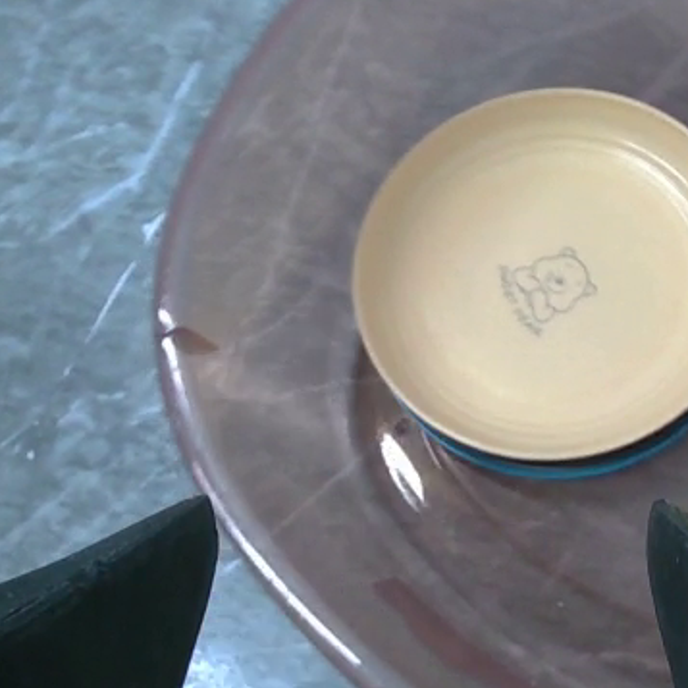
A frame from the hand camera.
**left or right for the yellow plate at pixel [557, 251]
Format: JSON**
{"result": "right"}

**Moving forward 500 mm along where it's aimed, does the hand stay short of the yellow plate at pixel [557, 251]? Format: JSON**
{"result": false}

